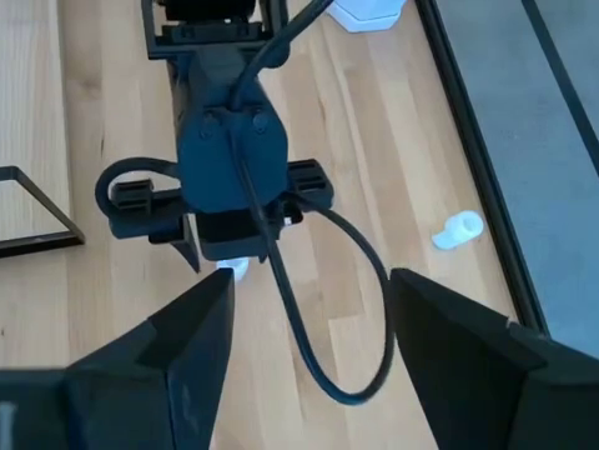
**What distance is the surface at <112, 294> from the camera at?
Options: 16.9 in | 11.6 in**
16.9 in

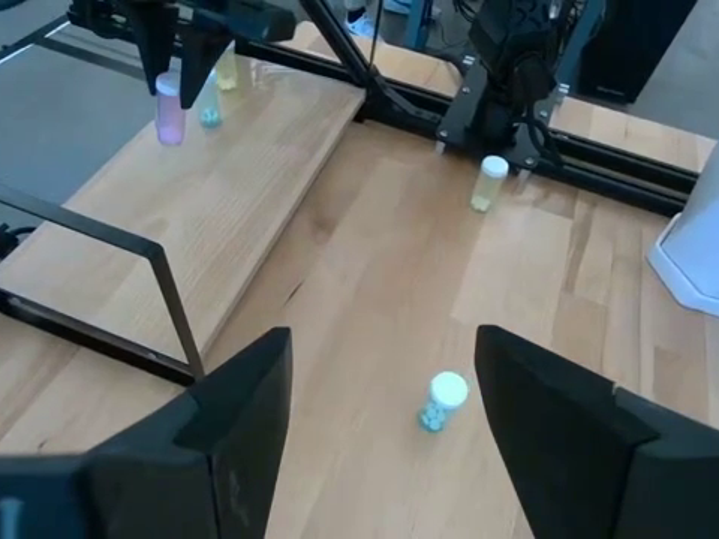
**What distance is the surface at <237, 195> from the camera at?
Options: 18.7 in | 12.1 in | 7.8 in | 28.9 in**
18.7 in

